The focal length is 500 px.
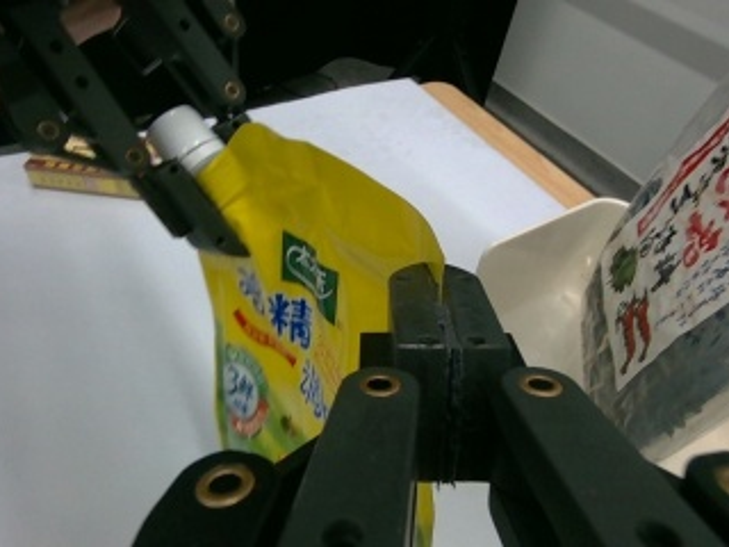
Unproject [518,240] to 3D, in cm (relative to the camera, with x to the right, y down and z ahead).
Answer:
(9.7, -2.1, 30.8)

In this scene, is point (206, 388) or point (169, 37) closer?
point (169, 37)

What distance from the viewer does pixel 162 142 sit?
0.544ft

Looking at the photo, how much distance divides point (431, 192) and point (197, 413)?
0.935ft

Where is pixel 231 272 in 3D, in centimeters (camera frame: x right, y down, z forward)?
(-4.9, 0.0, 18.4)

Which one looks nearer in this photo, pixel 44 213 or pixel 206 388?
pixel 206 388

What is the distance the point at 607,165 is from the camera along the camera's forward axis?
1510 millimetres

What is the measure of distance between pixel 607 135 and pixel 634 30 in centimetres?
30.0

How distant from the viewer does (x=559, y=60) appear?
1.495m

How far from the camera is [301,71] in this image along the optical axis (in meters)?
1.719

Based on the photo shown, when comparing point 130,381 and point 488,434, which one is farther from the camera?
point 130,381

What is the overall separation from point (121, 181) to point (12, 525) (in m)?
0.264

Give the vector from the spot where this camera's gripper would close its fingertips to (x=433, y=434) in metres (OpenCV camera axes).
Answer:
(-0.002, 0.020, -0.030)

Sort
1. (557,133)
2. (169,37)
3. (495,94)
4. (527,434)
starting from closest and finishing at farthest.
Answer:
(527,434) < (169,37) < (557,133) < (495,94)

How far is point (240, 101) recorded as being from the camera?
176mm

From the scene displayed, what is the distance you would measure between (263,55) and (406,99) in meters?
1.182

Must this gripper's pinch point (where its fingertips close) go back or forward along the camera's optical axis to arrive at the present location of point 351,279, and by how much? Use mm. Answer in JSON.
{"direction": "forward", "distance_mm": 28}

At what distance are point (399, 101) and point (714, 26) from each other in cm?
102.9

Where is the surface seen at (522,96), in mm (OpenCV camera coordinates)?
(546, -608, 1675)

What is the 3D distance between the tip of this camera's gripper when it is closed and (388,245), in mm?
21

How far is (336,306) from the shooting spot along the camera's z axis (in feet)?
0.490

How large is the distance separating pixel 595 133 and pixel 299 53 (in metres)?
0.992

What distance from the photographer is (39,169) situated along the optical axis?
1.395 ft

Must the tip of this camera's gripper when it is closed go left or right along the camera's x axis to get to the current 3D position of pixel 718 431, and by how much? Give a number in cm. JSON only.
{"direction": "right", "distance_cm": 12.6}

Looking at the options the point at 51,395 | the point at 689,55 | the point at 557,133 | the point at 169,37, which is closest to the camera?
the point at 169,37

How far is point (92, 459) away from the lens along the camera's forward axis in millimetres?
287

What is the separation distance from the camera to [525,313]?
37.3cm
